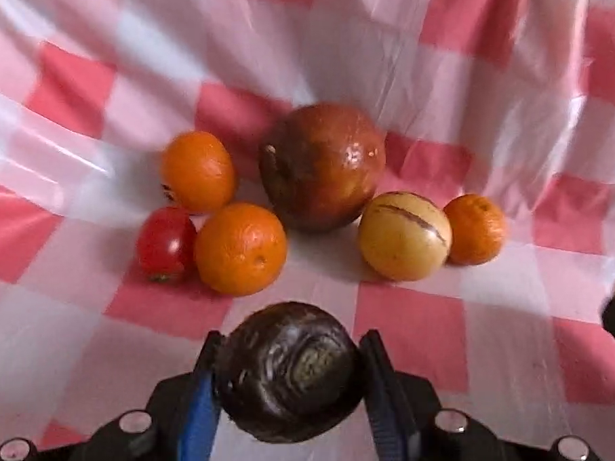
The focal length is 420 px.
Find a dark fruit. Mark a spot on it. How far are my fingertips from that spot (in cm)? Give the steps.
Where the fingertips would meet: pixel (296, 350), depth ≈ 13.1 cm
Dark fruit: pixel (288, 380), depth ≈ 9.6 cm
Forward = object depth - fingertip depth = 9.6 - 13.1 = -3.5 cm
Right of the fingertips ≈ -0.2 cm
Down from the fingertips ≈ -0.2 cm
Total distance = √(forward² + right² + down²) = √((-3.5)² + (-0.2)² + (-0.2)²) = 3.5 cm
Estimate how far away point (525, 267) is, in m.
0.227
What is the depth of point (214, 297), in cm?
19.1
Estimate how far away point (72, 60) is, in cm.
21.5
